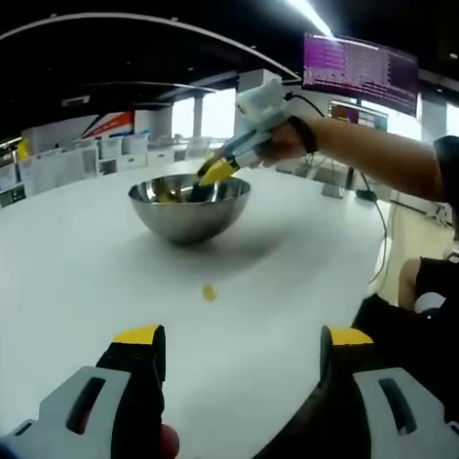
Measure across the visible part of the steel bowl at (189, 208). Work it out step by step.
Actual size ≈ 15.1 cm
Edges: (134, 209), (243, 209)
Size in the image = 243 - 134 = 109 px
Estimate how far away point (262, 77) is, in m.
3.520
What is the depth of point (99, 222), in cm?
38.1
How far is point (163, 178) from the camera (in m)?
0.368
